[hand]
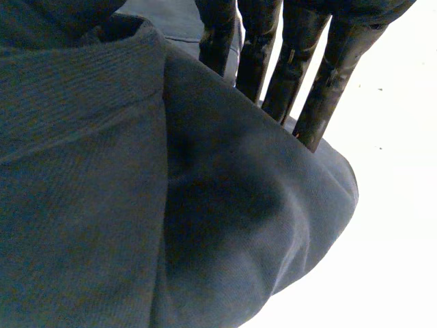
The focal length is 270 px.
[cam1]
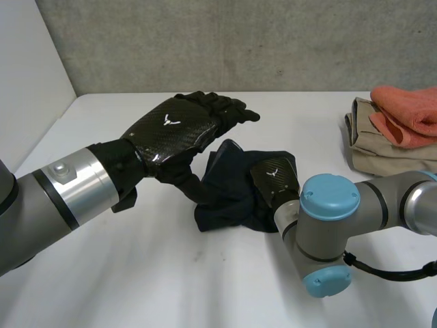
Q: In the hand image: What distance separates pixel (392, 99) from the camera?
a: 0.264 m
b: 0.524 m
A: b: 0.524 m
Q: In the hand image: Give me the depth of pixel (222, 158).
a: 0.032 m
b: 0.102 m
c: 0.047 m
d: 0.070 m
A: b: 0.102 m
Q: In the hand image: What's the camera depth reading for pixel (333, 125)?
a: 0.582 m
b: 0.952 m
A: a: 0.582 m
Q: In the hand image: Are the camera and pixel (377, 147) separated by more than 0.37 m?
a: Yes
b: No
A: a: Yes
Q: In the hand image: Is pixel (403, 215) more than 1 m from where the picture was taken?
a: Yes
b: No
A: b: No
